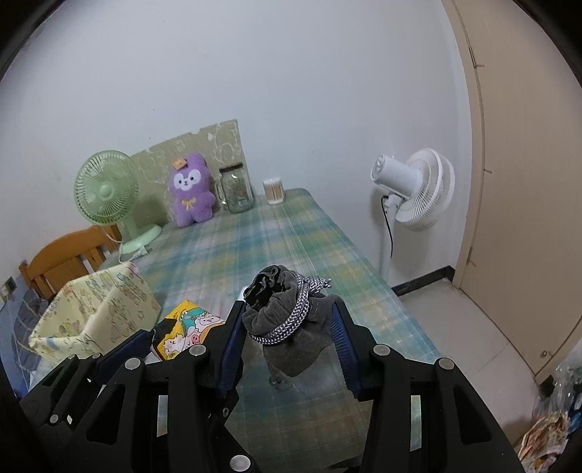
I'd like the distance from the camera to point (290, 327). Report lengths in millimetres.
Around 99 millimetres

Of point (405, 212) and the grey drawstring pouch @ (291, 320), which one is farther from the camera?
Point (405, 212)

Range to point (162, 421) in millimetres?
Around 156 millimetres

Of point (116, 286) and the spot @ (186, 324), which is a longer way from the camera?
Point (116, 286)

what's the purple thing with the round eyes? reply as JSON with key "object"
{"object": "plush toy"}

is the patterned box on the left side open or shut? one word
open

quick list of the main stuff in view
two fans, plush toy, glass mug, small tub, dark grey pouch, yellow packet, box, table, wooden chair

